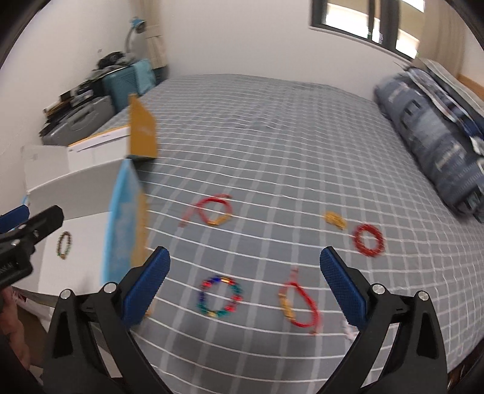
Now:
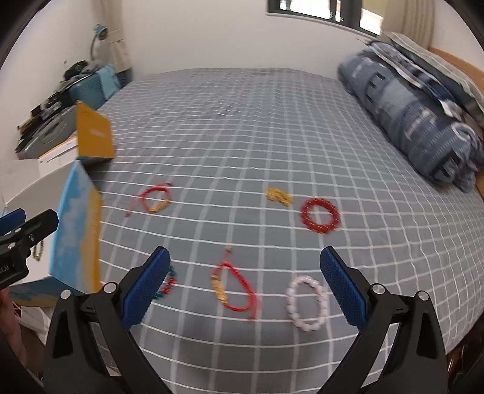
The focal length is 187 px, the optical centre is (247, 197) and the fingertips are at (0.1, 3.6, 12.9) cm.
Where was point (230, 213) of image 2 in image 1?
[293, 233]
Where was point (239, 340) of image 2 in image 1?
[303, 353]
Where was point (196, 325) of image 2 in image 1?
[264, 341]
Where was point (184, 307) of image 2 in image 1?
[252, 324]
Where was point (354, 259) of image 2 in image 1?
[394, 282]
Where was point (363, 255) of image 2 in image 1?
[400, 278]
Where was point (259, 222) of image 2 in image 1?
[319, 244]
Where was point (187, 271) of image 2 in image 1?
[253, 288]
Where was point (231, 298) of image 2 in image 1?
[298, 315]
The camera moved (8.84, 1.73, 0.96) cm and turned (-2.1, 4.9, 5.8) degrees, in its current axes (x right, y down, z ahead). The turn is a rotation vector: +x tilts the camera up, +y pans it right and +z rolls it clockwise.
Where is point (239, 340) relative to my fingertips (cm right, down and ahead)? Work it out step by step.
In image 1: (303, 353)
Lens distortion: too large to triangulate
Depth by eye: about 18.0 cm
Right of the camera: about -0.9 cm
Down from the camera: about 17.5 cm
From the fingertips = (right, down, depth) - fingertips = (-0.9, 17.5, 18.0) - (0.1, 3.6, 12.9) = (-1.0, 13.9, 5.1) cm
Between the fingers? no
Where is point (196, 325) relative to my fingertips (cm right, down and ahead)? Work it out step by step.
In image 1: (264, 341)
Lens distortion: too large to triangulate
Depth by eye: about 19.2 cm
Right of the camera: about -6.5 cm
Down from the camera: about 16.3 cm
From the fingertips = (right, down, depth) - fingertips = (-6.5, 16.3, 19.2) - (0.1, 3.6, 12.9) = (-6.6, 12.7, 6.3) cm
Between the fingers? no
